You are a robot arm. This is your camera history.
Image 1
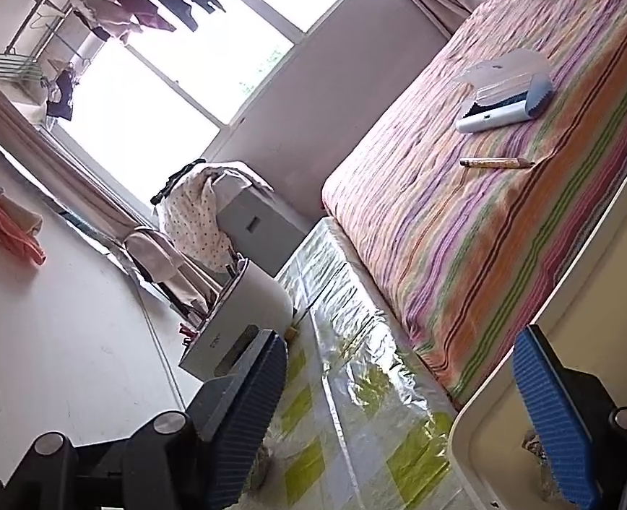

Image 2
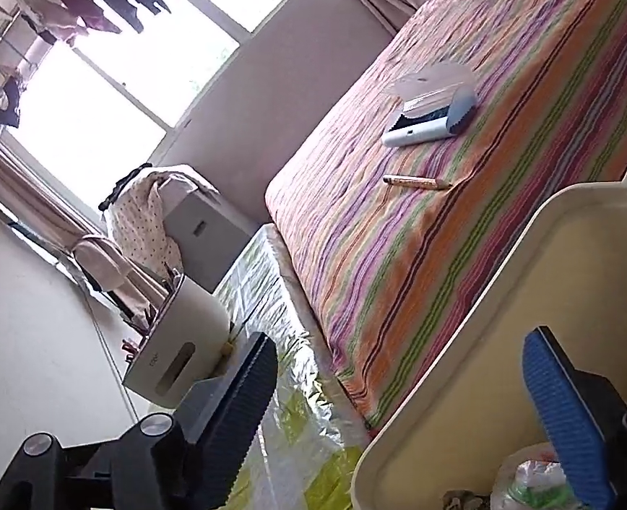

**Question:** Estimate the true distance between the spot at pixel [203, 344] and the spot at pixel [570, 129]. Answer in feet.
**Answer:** 1.9ft

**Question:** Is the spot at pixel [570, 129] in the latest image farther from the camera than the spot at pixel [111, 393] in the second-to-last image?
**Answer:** no

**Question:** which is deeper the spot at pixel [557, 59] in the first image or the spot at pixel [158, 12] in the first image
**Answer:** the spot at pixel [158, 12] in the first image

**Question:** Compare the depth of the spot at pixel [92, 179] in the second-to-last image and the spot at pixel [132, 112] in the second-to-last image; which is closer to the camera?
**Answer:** the spot at pixel [92, 179] in the second-to-last image

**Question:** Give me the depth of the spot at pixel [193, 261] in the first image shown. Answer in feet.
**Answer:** 7.4ft

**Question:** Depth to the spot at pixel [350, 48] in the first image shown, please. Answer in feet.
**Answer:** 8.9ft

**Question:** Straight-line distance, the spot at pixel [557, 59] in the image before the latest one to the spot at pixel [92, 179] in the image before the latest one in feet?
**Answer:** 6.4ft

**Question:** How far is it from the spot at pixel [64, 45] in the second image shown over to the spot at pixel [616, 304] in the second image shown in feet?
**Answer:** 10.8ft

